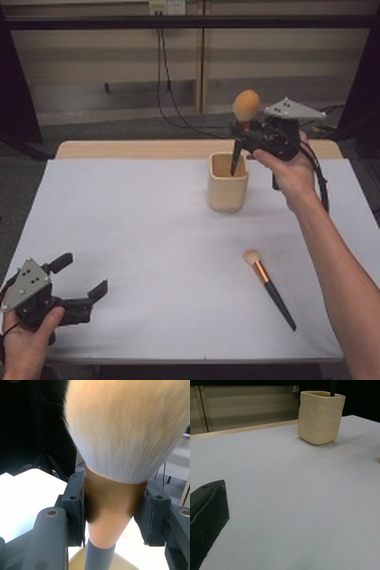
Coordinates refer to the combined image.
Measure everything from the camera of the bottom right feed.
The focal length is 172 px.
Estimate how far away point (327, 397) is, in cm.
34.7
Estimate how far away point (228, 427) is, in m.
1.546
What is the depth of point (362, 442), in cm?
44.6
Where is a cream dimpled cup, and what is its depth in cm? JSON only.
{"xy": [321, 416], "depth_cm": 36.5}
